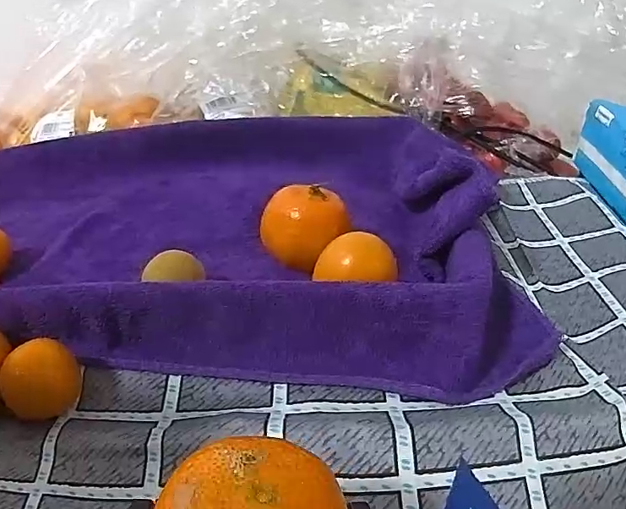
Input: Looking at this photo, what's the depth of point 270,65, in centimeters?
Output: 41.0cm.
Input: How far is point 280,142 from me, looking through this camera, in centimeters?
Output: 35.7cm.
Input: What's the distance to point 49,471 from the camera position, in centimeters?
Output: 15.7cm.
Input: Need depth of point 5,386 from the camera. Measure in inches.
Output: 6.6in.
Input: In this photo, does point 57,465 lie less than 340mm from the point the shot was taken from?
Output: Yes.
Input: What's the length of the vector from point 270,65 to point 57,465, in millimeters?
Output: 346mm.
